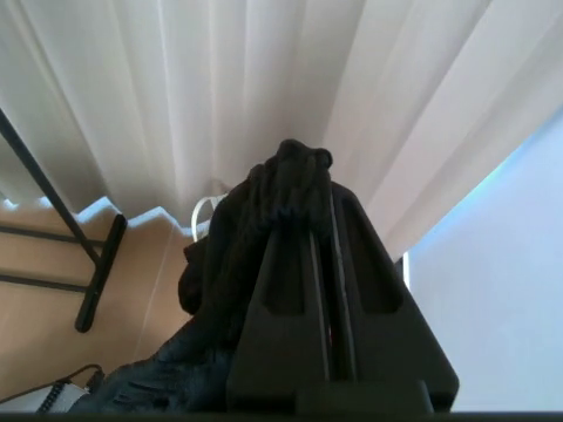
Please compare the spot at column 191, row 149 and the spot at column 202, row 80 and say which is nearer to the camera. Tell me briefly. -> Closer: the spot at column 202, row 80
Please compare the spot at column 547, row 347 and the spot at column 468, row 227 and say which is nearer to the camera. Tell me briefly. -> Closer: the spot at column 547, row 347
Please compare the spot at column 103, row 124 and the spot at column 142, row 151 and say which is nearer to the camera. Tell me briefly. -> Closer: the spot at column 103, row 124
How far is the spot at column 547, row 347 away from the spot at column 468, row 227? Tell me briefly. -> They're about 37.0 centimetres apart.
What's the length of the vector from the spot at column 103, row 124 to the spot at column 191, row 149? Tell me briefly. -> I get 22.2 centimetres.
